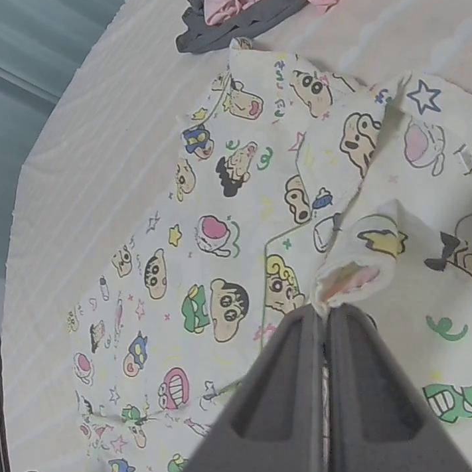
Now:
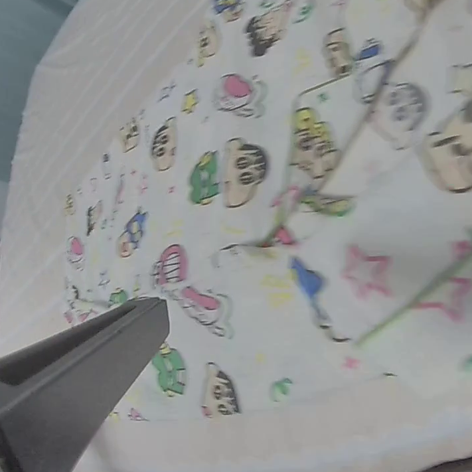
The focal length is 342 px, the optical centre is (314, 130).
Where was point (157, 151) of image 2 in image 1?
[150, 280]
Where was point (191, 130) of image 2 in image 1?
[178, 263]
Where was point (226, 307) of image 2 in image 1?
hidden
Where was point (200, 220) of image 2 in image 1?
[195, 348]
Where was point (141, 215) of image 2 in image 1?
[142, 338]
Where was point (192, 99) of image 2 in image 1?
[176, 233]
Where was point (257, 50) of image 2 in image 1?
[228, 190]
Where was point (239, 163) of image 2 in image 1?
[223, 301]
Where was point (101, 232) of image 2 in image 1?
[106, 351]
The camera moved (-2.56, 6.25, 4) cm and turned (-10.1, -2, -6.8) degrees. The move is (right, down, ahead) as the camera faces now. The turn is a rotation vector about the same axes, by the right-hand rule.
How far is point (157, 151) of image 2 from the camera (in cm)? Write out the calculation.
Match in image 1: (150, 280)
Lens distortion: too large to triangulate
Depth by eye ≈ 34.4 cm
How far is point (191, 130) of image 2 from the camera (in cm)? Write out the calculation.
Match in image 1: (178, 263)
Lens distortion: too large to triangulate
Depth by eye ≈ 32.2 cm
